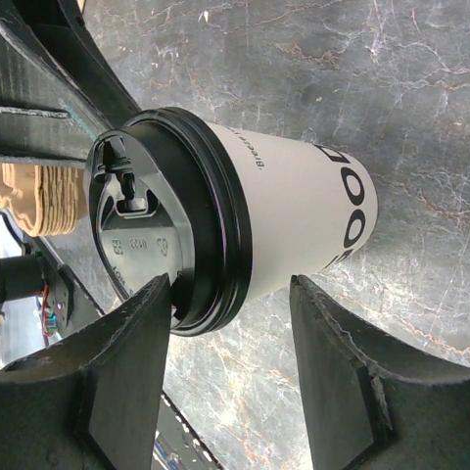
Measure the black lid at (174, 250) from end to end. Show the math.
Real size ≈ 7.8 cm
Endpoints: (152, 110), (188, 335)
Apparent size = sqrt((188 - 152)^2 + (335 - 110)^2) = 228 px
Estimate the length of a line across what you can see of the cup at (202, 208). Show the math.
Real size ≈ 10.7 cm
Endpoints: (103, 263), (317, 145)
Apparent size = sqrt((317 - 103)^2 + (263 - 145)^2) = 244 px
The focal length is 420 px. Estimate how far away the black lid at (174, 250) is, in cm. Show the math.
Distance = focal length * real size / apparent size = 420 * 7.8 / 228 = 14.4 cm
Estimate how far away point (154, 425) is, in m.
0.113
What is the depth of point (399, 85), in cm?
20.1
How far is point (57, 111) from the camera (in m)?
0.188
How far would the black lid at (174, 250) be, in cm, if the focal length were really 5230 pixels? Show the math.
Distance = focal length * real size / apparent size = 5230 * 7.8 / 228 = 178.9 cm
